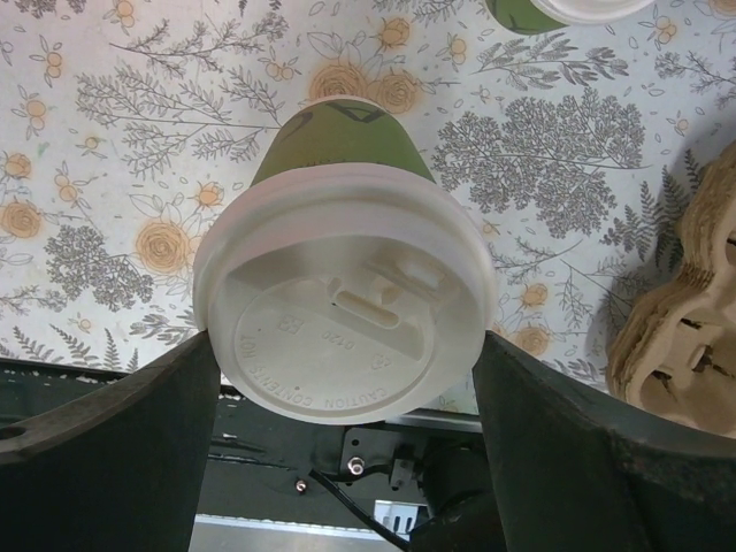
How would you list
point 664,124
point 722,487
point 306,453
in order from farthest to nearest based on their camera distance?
point 306,453, point 664,124, point 722,487

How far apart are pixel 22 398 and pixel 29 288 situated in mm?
98

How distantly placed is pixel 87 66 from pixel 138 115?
0.046 m

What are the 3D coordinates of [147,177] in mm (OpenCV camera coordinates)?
(-162, -72, 359)

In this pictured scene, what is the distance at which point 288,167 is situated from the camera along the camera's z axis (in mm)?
154

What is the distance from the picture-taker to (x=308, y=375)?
147mm

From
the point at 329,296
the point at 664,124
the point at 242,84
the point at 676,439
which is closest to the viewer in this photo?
the point at 676,439

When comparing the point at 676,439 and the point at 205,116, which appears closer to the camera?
the point at 676,439

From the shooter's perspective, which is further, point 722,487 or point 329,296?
point 329,296

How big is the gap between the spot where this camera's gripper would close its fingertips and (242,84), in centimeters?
26.3

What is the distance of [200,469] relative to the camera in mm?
123

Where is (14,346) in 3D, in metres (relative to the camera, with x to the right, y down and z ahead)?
(-0.285, 0.057, 0.386)

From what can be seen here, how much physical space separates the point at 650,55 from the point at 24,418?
561 millimetres

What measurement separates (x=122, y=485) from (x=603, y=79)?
1.275 feet

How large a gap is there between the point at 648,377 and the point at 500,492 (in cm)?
29.9

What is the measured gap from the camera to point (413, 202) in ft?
0.411

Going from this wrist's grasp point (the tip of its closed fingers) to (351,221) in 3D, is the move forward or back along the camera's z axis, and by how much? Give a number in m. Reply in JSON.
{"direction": "back", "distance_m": 0.030}

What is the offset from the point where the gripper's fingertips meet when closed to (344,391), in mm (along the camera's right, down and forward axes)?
(-1, 15, 3)

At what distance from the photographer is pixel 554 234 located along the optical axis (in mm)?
386

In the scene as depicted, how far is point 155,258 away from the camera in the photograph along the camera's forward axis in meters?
0.374

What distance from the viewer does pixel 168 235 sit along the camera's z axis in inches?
14.57

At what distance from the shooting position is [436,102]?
14.03 inches

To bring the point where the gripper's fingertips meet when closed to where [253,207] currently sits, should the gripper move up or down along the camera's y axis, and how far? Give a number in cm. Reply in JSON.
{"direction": "up", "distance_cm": 3.7}

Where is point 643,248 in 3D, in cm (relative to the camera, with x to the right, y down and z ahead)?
(21.4, -2.1, 39.3)

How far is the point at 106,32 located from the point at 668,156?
41.2 cm

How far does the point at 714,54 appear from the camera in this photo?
35.8 cm

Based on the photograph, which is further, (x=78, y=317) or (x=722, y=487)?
(x=78, y=317)
